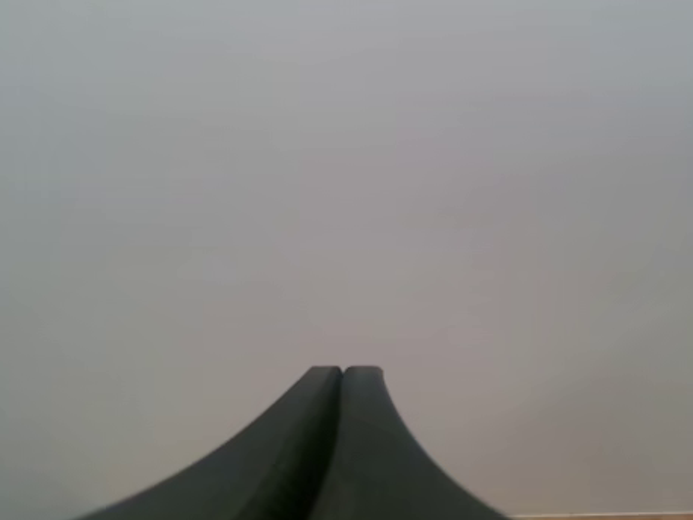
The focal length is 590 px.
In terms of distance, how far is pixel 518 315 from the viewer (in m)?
0.44

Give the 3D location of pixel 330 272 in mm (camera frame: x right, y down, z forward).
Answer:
(-11, 9, 435)

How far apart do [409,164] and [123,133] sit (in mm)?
187

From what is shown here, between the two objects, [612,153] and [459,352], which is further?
[459,352]

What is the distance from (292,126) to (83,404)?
32.2 cm

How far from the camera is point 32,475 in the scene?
0.59m

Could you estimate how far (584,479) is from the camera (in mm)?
517

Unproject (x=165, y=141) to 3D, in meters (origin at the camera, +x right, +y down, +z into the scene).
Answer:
(-0.117, -0.078, 0.396)

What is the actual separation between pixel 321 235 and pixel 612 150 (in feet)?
0.67

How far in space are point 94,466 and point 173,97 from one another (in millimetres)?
375

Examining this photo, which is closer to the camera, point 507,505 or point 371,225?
point 371,225

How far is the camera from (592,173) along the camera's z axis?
0.38 meters

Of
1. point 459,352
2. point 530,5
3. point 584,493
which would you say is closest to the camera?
point 530,5

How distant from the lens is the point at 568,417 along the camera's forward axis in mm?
483

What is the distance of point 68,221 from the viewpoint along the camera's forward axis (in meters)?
0.43

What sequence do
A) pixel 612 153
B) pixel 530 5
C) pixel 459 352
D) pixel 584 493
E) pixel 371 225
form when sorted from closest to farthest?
pixel 530 5 < pixel 612 153 < pixel 371 225 < pixel 459 352 < pixel 584 493

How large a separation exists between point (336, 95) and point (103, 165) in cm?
16.6

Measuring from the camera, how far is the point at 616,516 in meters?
0.53

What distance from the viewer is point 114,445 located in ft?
1.83

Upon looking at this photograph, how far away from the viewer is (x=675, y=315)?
1.383 feet

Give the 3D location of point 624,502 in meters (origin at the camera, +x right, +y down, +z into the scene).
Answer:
(0.257, 0.227, 0.526)

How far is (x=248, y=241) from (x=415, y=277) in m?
0.12

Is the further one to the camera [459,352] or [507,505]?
[507,505]
